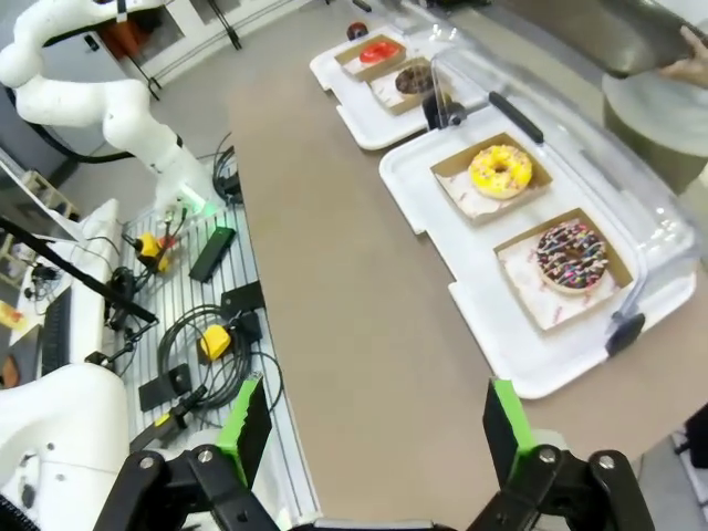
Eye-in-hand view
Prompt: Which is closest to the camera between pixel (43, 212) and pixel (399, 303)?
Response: Pixel (399, 303).

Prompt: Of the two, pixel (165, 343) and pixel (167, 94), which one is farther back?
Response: Pixel (167, 94).

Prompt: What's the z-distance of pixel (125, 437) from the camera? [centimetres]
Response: Around 36.3 centimeters.

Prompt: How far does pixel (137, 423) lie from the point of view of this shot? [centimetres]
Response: Around 75.4 centimeters.

